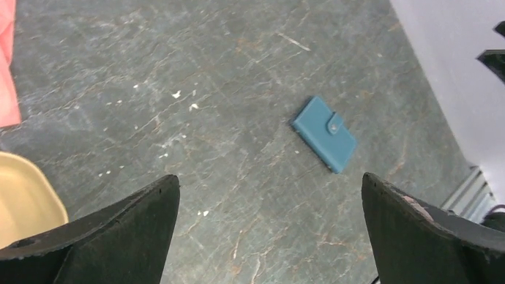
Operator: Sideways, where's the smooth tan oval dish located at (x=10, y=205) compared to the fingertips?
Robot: 0.217 metres to the left.
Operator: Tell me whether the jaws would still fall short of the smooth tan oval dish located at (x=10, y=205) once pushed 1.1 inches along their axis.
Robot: Yep.
